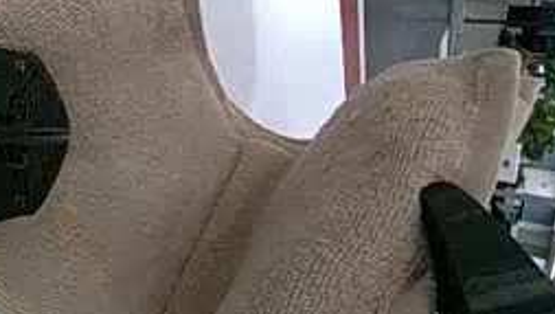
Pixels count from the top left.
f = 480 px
Prompt: Give the 3D distance separating the surface at (x=297, y=53) and the surface at (x=358, y=20).
(A) 5 ft
(B) 10 ft
Response: B

Prompt: Find the depth of the surface at (x=393, y=18).
(A) 27 ft
(B) 6 ft
(C) 13 ft
Response: C

Prompt: If I'm looking through this camera, how far away is the surface at (x=363, y=82)?
(A) 1 ft
(B) 11 ft
(C) 3 ft
(D) 6 ft
Response: B

Prompt: How far away does the surface at (x=358, y=20) sit from the point where this was shot?
(A) 6 ft
(B) 10 ft
Response: B

Prompt: How far apart, point to point, are the surface at (x=316, y=40) and the surface at (x=393, y=18)?
(A) 12 ft
(B) 116 ft
(C) 55 ft
(D) 26 ft
Response: A

